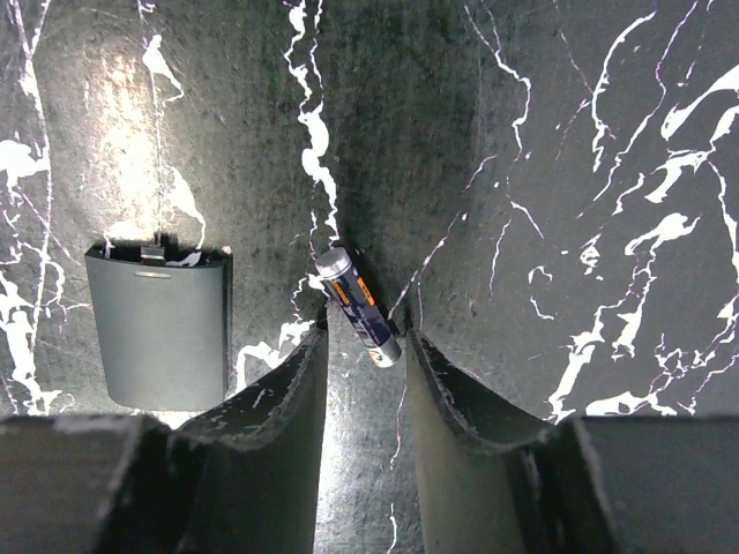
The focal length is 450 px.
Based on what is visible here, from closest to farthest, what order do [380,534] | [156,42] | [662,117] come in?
1. [156,42]
2. [662,117]
3. [380,534]

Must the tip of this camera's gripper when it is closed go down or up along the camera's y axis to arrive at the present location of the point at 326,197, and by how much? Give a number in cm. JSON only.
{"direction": "up", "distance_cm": 4.3}

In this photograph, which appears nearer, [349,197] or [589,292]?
[349,197]

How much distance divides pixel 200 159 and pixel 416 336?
0.253 ft

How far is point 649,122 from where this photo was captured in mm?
126

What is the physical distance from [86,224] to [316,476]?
0.307 ft

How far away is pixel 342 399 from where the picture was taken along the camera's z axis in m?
0.166

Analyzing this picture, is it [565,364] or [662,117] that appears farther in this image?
[565,364]

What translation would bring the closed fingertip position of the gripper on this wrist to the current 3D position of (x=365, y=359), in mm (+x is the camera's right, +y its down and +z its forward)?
(-1, 8, 9)

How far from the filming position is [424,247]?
0.139m

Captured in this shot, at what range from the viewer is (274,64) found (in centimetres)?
11.0

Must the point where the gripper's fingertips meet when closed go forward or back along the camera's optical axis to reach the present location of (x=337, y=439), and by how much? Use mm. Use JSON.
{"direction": "forward", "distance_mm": 27}

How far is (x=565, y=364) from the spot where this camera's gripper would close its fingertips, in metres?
0.077

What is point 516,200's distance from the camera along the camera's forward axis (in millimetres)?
134

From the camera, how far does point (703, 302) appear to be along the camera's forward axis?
16.0 cm

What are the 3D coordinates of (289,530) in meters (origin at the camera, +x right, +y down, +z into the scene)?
(-0.014, 0.042, 0.076)

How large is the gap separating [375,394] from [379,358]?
0.070 feet

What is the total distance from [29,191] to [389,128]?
0.320ft

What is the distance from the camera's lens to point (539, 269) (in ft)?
0.481

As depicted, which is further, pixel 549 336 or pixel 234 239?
pixel 549 336

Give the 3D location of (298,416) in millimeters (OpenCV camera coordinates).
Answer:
(-14, 25, 83)

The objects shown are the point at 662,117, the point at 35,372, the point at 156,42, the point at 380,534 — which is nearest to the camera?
the point at 156,42

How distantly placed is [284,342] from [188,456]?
0.109m

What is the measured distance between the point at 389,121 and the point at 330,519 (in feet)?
0.563

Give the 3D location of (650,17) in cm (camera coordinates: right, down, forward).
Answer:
(7.0, -6.7, 11.3)

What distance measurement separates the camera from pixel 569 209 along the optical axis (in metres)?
0.137

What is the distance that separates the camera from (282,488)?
2.73 inches
